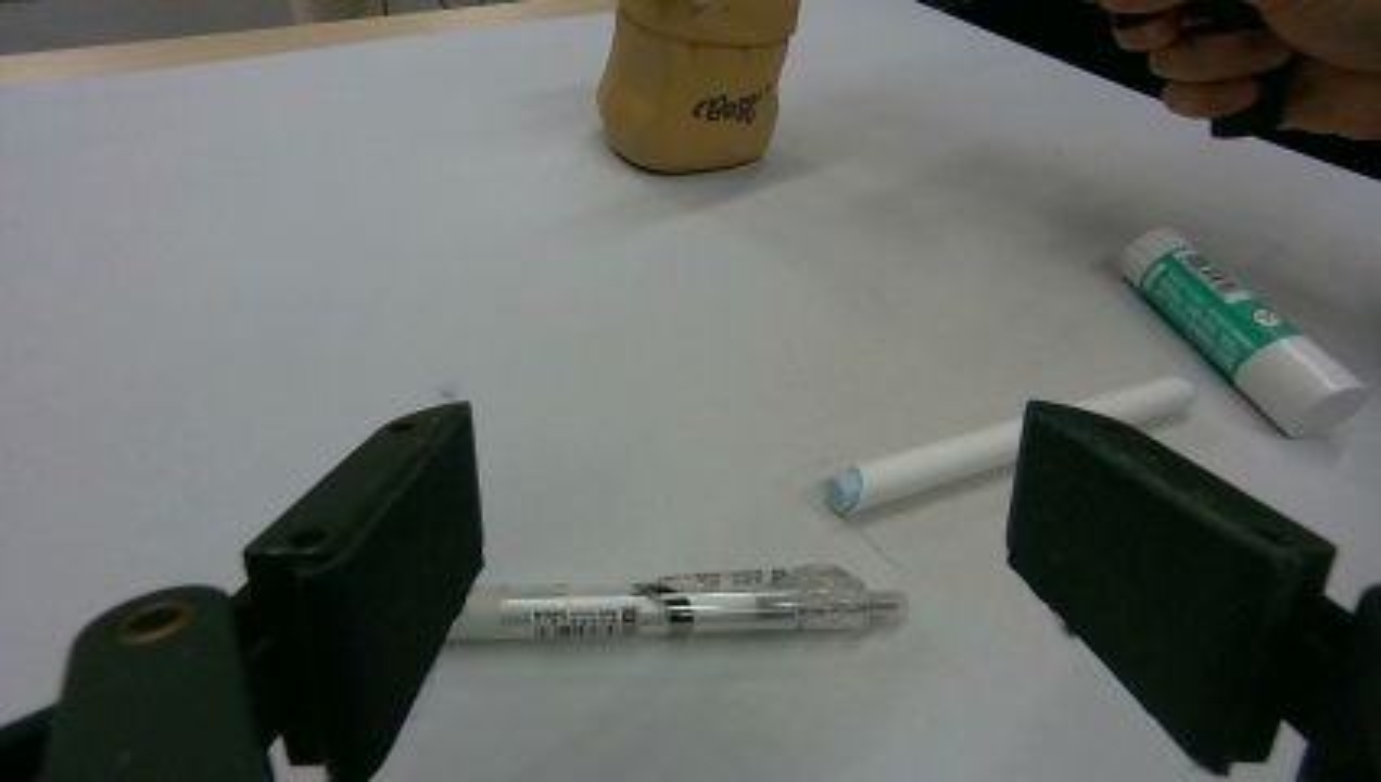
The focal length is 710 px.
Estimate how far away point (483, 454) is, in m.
0.198
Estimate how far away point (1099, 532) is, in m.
0.081
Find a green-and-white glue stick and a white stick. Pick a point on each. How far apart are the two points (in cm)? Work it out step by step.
Green-and-white glue stick: pixel (1249, 327), depth ≈ 25.4 cm
White stick: pixel (998, 444), depth ≈ 21.2 cm
Difference in the image plane ≈ 11.7 cm
Depth difference = 25.4 - 21.2 = 4.2 cm
Distance = sqrt(difference in the image plane^2 + depth difference^2) = sqrt(11.7^2 + 4.2^2) = 12.4 cm
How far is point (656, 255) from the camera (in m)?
0.278
